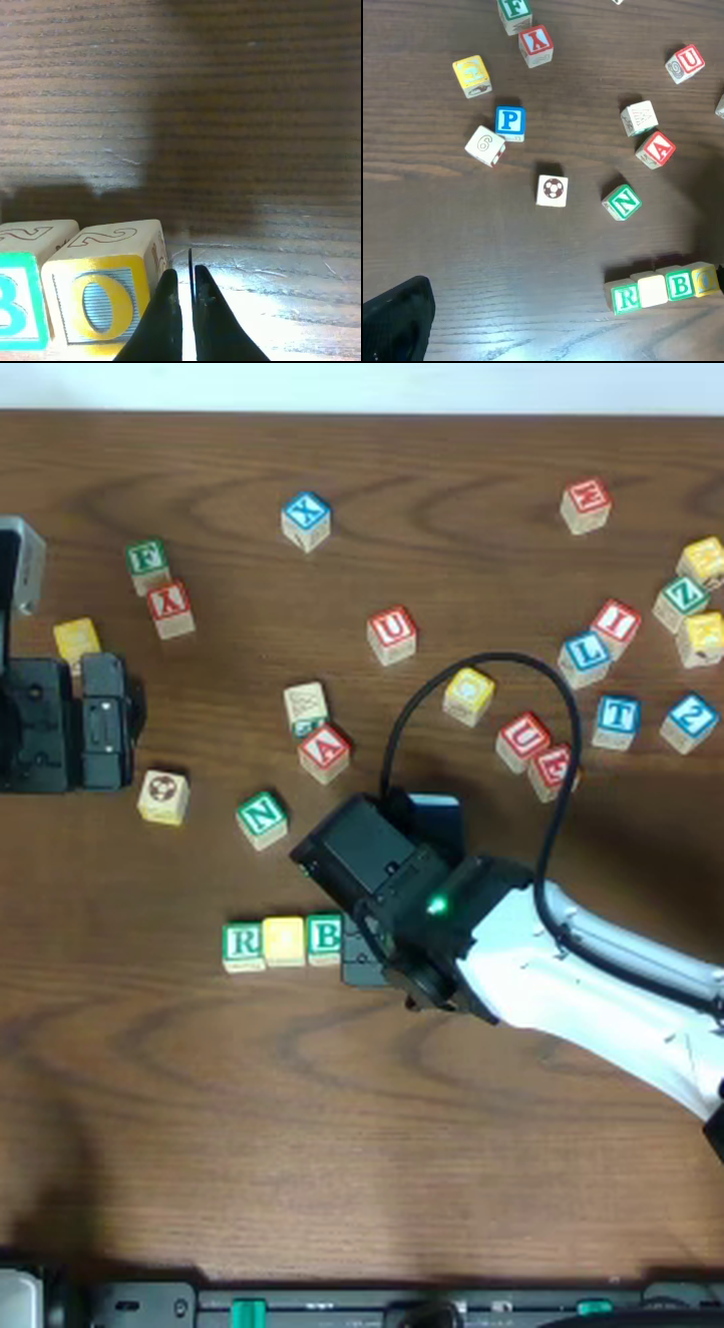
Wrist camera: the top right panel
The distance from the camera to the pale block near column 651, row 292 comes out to 34.4 centimeters.
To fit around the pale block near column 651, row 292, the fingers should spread 3.0 centimeters.
